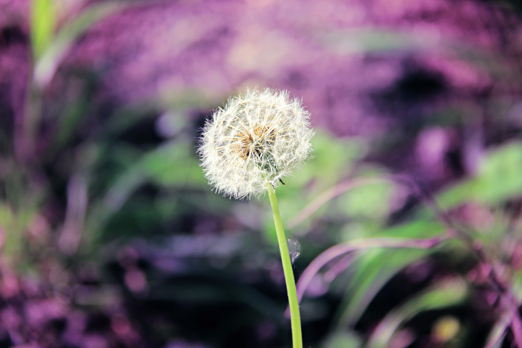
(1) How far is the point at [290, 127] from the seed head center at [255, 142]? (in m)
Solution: 0.015 m
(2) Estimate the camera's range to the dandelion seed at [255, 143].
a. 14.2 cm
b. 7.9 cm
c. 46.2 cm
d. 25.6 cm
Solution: a
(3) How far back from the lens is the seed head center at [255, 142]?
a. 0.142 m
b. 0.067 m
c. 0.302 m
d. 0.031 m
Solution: a
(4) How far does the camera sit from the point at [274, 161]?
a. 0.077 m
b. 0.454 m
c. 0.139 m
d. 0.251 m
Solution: c
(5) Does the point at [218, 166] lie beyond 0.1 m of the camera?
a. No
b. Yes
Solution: b
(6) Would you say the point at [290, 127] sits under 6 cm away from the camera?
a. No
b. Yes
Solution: a
